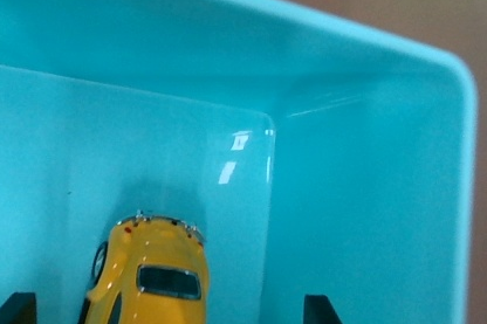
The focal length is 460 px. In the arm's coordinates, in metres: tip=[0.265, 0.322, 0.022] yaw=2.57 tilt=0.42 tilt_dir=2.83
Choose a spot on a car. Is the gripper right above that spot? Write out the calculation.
Car: at (150, 316)
Where the gripper would land: (171, 303)
Gap right in the picture: about -0.010 m
Gap up in the picture: about -0.002 m
Picture right, in the arm's axes = (cos(yaw), sin(yaw)) = (cos(2.57), sin(2.57)) = (-0.841, 0.541)
Picture up, in the arm's axes = (-sin(yaw), cos(yaw)) = (-0.541, -0.841)
Move = gap right * picture right + gap up * picture up = -0.010 * (-0.841, 0.541) + (-0.002) * (-0.541, -0.841) = (0.009, -0.004) m
New position = tip + move = (0.265, 0.322) + (0.009, -0.004) = (0.274, 0.318) m
Distance to move = sqrt(0.009^2 + (-0.004)^2) = 0.010 m
Lined up (within 0.02 m)? 0.010 < 0.02, so yes
